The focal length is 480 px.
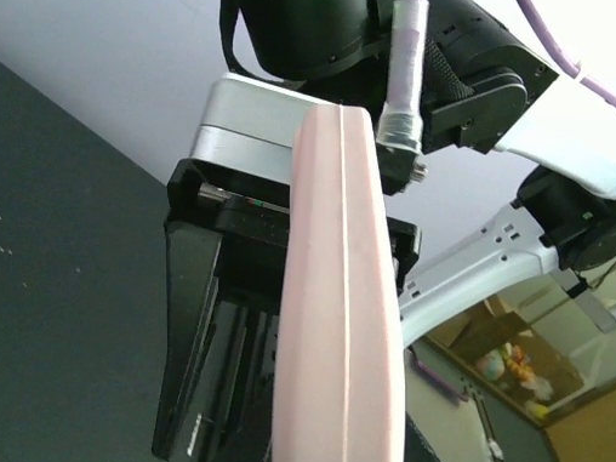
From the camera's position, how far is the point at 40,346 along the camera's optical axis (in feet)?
1.284

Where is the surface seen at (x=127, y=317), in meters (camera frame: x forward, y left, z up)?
(0.476, 0.179, -0.086)

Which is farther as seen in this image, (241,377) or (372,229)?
(241,377)

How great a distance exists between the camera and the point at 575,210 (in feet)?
1.332

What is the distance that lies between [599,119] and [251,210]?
0.838 ft

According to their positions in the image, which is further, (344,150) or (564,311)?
(564,311)

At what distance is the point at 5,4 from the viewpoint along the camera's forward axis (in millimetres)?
626

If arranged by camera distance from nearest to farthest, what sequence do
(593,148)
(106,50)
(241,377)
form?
(593,148)
(241,377)
(106,50)

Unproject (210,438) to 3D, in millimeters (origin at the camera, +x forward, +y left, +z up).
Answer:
(67, 14, -29)

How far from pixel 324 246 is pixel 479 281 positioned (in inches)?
15.26

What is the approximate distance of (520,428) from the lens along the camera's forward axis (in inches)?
136.49

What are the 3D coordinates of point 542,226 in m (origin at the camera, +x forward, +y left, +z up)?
(0.424, -0.213, 0.004)

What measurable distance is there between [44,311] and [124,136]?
364mm

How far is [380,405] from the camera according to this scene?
0.062m

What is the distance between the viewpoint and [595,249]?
400mm

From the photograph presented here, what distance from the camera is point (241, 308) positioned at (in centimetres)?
61.6

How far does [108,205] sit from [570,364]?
12.869ft

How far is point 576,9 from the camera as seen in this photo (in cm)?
62.9

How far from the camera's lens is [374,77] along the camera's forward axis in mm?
239

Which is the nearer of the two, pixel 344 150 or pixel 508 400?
pixel 344 150

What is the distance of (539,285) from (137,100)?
10.675 ft

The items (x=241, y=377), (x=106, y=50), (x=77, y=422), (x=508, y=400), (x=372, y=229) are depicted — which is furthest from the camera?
(x=508, y=400)

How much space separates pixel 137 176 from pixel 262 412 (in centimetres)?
61.0
